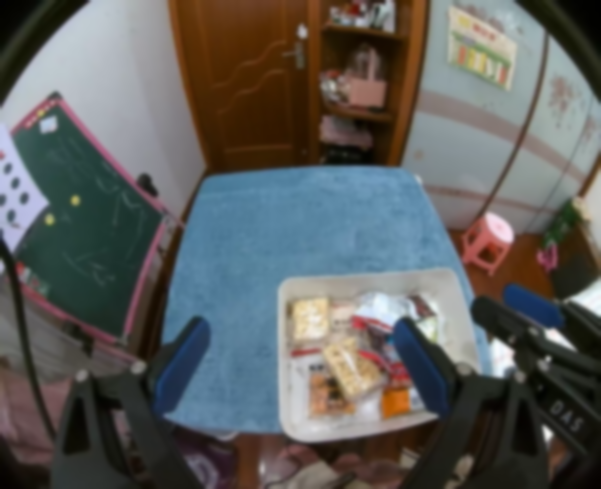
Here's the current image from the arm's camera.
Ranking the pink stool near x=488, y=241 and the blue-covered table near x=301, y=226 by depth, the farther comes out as the pink stool.
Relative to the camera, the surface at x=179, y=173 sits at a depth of 1321 millimetres.
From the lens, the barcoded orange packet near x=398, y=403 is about 279 millimetres away.
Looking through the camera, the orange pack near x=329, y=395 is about 298 millimetres away.
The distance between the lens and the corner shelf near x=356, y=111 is 880 millimetres.
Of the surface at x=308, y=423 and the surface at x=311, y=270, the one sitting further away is the surface at x=311, y=270.
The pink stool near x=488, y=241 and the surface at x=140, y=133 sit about 2012 millimetres from each other.
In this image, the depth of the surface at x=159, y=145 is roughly 1034 millimetres.
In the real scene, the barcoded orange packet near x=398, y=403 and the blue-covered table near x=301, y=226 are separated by 414 millimetres, point to point.
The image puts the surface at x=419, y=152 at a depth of 933 millimetres.
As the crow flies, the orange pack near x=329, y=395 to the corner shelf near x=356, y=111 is 1058 millimetres.
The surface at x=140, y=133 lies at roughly 850 millimetres from the camera.
